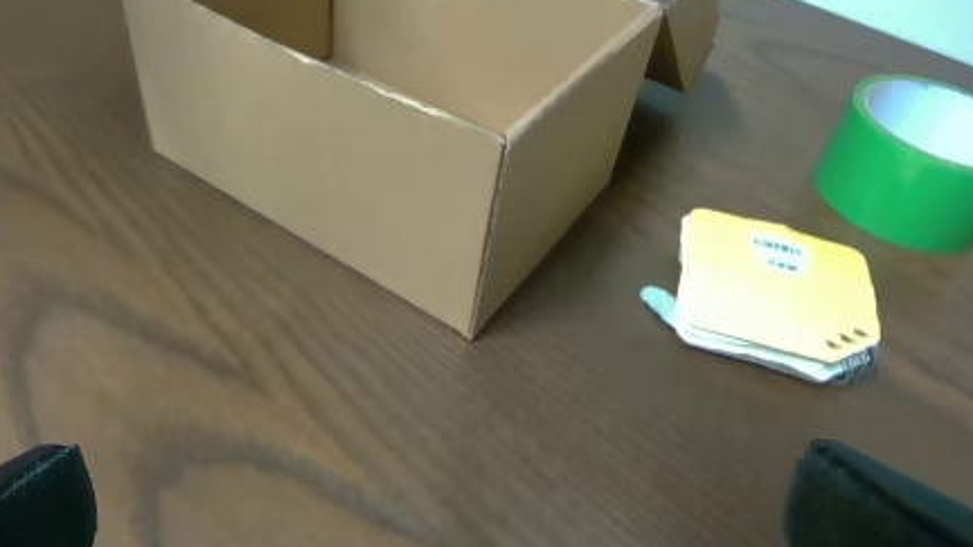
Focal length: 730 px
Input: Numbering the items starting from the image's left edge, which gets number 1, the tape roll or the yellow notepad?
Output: the yellow notepad
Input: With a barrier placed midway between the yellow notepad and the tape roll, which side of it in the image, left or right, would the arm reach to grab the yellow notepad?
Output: left
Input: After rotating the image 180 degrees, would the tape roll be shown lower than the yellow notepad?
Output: yes
